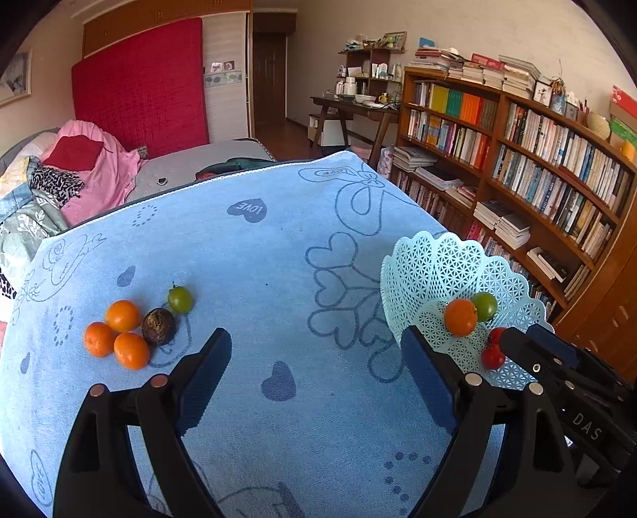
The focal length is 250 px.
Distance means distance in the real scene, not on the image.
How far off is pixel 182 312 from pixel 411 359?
227 millimetres

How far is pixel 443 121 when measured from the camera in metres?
1.272

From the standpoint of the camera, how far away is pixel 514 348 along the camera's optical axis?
110 mm

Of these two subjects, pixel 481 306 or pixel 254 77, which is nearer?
pixel 481 306

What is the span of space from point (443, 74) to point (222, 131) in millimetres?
2761

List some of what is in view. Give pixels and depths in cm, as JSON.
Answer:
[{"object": "small green tomato", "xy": [180, 300], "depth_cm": 22.7}, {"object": "dark brown fruit", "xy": [158, 327], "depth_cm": 20.0}]

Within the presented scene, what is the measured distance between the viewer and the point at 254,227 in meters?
0.346

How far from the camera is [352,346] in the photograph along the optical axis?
0.732 feet

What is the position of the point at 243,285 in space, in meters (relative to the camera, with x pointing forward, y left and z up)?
(0.272, 0.083, -0.025)

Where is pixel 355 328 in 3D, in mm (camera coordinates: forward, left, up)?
(238, -40, -65)

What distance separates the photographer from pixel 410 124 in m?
1.551

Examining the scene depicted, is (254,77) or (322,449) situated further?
(254,77)

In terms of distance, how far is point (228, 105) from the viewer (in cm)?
261.1

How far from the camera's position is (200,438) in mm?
150

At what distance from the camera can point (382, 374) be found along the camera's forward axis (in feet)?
0.664

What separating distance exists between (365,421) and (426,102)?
189.7 cm

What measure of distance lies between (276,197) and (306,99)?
4.203 metres

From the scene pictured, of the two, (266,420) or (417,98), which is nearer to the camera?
(266,420)
